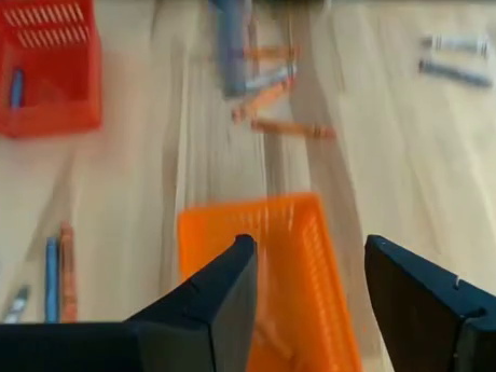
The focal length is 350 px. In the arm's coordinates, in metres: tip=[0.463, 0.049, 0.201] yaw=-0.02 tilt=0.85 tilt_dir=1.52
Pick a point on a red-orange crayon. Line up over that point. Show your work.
Red-orange crayon: at (275, 343)
Spot straight below the gripper: (285, 328)
Error right in the picture: about -0.008 m
Error up in the picture: about -0.011 m
Picture right, in the arm's axes = (cos(yaw), sin(yaw)) = (cos(-0.02), sin(-0.02)) = (1.000, -0.020)
Picture up, in the arm's axes = (-sin(yaw), cos(yaw)) = (0.020, 1.000)
Move = error right * picture right + error up * picture up = -0.008 * (1.000, -0.020) + (-0.011) * (0.020, 1.000) = (-0.008, -0.011) m
Target = tip + move = (0.463, 0.049) + (-0.008, -0.011) = (0.455, 0.038) m
Length of the move = sqrt((-0.008)^2 + (-0.011)^2) = 0.014 m
Already lined up (within 0.02 m)? 0.014 < 0.02, so yes
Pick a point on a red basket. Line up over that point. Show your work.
Red basket: at (30, 60)
Spot straight below the gripper: (285, 328)
Error right in the picture: about -0.293 m
Error up in the picture: about 0.276 m
Picture right, in the arm's axes = (cos(yaw), sin(yaw)) = (cos(-0.02), sin(-0.02)) = (1.000, -0.020)
Picture up, in the arm's axes = (-sin(yaw), cos(yaw)) = (0.020, 1.000)
Move = error right * picture right + error up * picture up = -0.293 * (1.000, -0.020) + 0.276 * (0.020, 1.000) = (-0.287, 0.282) m
Target = tip + move = (0.463, 0.049) + (-0.287, 0.282) = (0.176, 0.331) m
Length of the move = sqrt((-0.287)^2 + 0.282^2) = 0.402 m
Already lined up (within 0.02 m)? 0.402 >= 0.02, so no
